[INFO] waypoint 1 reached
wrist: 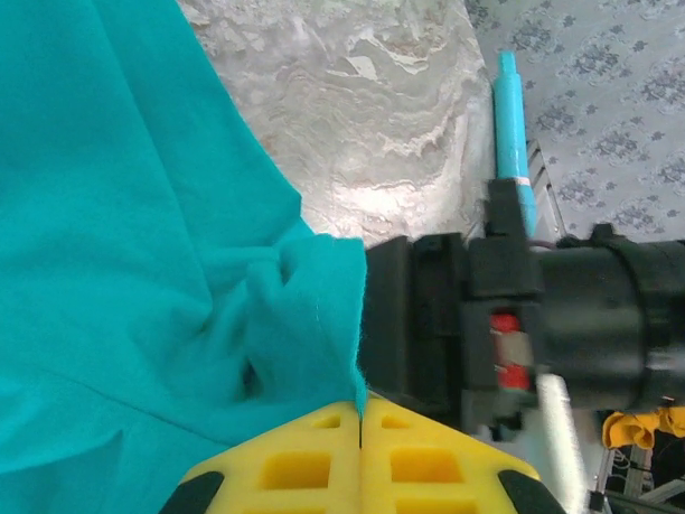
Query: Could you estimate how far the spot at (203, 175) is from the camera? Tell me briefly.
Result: That's 25.6 cm.
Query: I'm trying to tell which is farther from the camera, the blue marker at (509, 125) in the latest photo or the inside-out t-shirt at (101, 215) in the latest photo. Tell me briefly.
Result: That would be the blue marker.
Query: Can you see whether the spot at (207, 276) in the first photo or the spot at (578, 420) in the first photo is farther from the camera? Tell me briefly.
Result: The spot at (578, 420) in the first photo lies farther out.
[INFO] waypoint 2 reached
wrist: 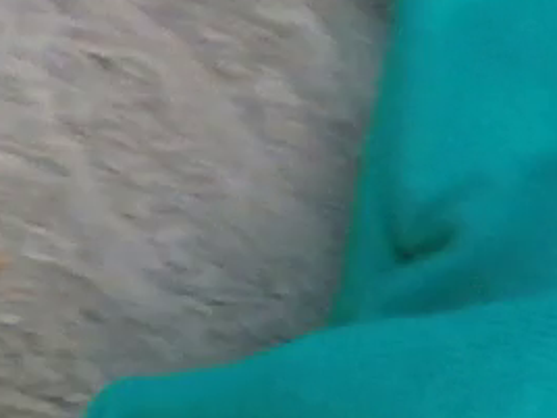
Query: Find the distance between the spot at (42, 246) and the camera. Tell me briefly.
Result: It's roughly 8.2 cm from the lens.
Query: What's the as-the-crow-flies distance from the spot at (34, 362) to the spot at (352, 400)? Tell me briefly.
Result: I get 3.4 cm.
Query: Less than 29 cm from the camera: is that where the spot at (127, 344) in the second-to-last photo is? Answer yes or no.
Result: Yes.
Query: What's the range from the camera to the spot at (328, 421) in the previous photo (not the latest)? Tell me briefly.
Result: I'd estimate 8.1 cm.
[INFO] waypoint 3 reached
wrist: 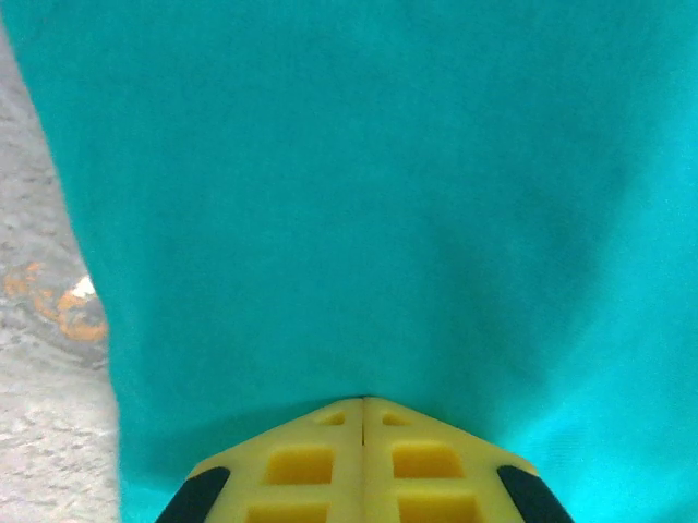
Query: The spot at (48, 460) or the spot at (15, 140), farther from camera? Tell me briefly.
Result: The spot at (48, 460) is farther.
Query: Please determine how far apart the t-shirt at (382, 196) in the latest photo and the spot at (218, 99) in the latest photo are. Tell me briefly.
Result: Close to 3.1 cm.
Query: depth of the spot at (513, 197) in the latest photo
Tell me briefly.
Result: It's roughly 7.6 cm from the lens.
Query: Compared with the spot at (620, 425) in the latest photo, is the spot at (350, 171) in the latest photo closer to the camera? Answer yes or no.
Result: Yes.
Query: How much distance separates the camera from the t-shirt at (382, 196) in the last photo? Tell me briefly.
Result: 7.4 cm or so.
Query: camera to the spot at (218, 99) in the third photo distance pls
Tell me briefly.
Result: Somewhere near 6.6 cm.
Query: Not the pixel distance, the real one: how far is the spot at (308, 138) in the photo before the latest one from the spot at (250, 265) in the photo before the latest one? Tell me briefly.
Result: Close to 1.4 cm.
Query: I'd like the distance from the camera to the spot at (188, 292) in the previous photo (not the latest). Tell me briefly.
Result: The spot at (188, 292) in the previous photo (not the latest) sits about 8.6 cm away.
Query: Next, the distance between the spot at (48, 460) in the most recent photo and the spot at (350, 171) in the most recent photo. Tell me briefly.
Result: Around 8.8 cm, point to point.
